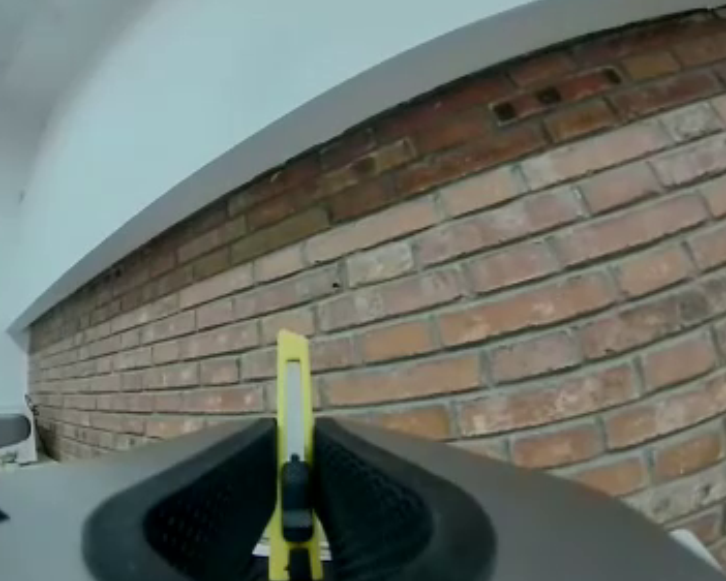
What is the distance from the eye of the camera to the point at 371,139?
51.4cm

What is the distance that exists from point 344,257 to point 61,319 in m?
1.349

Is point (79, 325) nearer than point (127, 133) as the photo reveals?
No

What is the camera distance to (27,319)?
0.997 m

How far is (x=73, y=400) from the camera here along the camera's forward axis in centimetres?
81.9

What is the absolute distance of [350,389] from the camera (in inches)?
18.24

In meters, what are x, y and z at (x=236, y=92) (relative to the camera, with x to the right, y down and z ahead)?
(-0.219, -0.365, 0.471)

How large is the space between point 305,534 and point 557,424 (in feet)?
1.252

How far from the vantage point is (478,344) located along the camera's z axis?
40.9 centimetres

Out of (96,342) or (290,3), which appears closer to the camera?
(290,3)

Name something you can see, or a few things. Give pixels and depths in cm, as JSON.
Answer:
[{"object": "yellow utility knife", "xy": [292, 451], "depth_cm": 10.5}]

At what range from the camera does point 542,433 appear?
0.361 m

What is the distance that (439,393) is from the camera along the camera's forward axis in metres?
0.417

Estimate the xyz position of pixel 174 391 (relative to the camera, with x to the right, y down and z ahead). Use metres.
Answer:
(-0.416, 0.238, 0.607)

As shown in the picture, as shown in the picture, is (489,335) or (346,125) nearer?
(489,335)

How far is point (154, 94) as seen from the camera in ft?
2.042

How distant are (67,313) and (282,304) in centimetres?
114.8

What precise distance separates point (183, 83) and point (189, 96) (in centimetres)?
7.9
